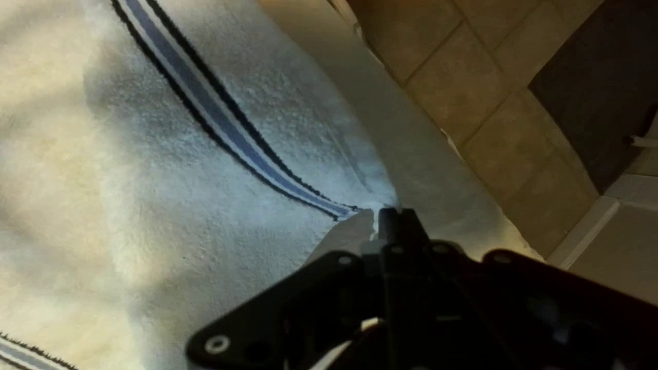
estimated depth of the towel near (169, 210): 0.215 metres
estimated depth of the point at (38, 78): 0.187 metres
estimated depth of the point at (633, 23): 1.411 metres
estimated depth of the point at (51, 19): 0.185 metres
estimated depth of the point at (175, 148): 0.210 metres
estimated depth of the point at (276, 140): 0.216 metres
